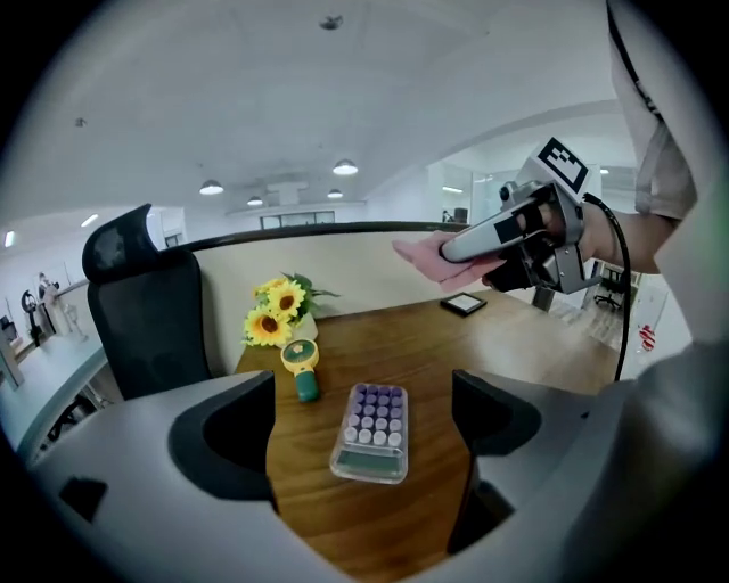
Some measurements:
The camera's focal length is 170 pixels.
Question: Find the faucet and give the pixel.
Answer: I can't answer that: there isn't a faucet in the photo.

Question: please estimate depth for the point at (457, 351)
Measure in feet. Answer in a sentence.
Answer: The depth of the point at (457, 351) is 1.2 feet.

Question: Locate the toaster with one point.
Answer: I don't see any toaster in this image.

